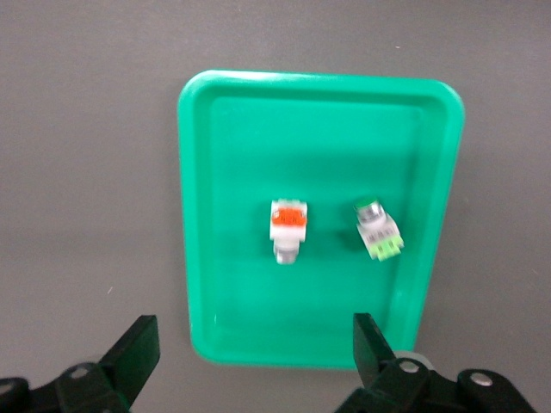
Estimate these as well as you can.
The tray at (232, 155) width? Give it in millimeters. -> approx. 264mm
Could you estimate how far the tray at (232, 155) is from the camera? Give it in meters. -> approx. 0.345m
